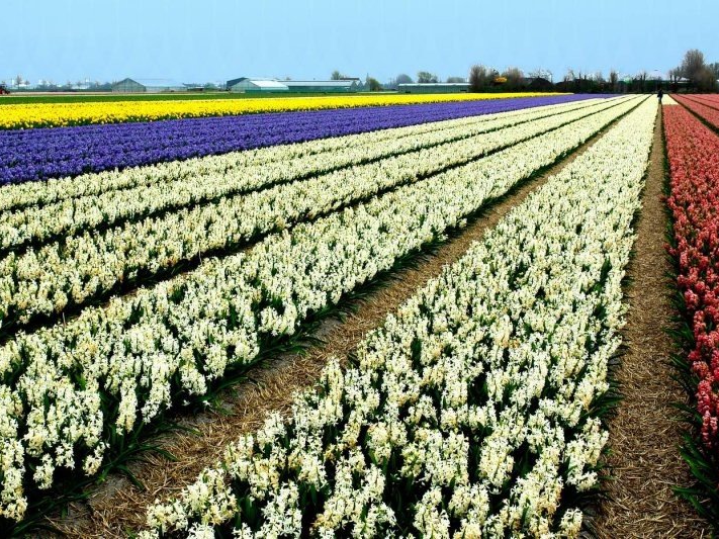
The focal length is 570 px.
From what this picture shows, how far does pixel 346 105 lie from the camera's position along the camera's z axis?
59067 mm

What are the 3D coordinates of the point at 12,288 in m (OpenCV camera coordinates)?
(-4.75, 0.26, 7.84)

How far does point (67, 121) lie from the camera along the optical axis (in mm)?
36643

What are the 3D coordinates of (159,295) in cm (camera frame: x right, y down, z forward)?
(-264, 35, 750)

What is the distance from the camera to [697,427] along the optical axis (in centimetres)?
536

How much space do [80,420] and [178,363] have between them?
1.16 meters

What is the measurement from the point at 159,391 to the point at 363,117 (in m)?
37.9

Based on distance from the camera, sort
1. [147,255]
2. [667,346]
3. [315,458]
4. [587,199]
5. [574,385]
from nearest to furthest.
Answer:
1. [315,458]
2. [574,385]
3. [667,346]
4. [147,255]
5. [587,199]

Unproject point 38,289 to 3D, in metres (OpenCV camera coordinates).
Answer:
(-4.46, 0.28, 7.95)

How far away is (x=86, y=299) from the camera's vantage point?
824 cm

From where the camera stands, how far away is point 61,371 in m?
5.71

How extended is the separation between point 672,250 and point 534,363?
6176 mm

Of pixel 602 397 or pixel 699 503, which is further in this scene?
pixel 602 397

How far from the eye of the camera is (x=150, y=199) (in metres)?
13.5

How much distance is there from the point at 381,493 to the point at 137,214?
34.0ft

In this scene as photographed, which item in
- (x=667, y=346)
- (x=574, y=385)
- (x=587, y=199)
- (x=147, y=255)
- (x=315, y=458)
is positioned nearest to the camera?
(x=315, y=458)

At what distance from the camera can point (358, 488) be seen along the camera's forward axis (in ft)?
13.7

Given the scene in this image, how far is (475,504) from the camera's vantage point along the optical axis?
389 centimetres

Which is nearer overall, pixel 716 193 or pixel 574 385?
pixel 574 385

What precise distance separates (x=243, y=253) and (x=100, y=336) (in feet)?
12.8

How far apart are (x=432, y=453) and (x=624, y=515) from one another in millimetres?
1623

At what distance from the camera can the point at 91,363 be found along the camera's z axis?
19.3 feet

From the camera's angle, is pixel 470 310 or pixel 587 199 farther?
pixel 587 199
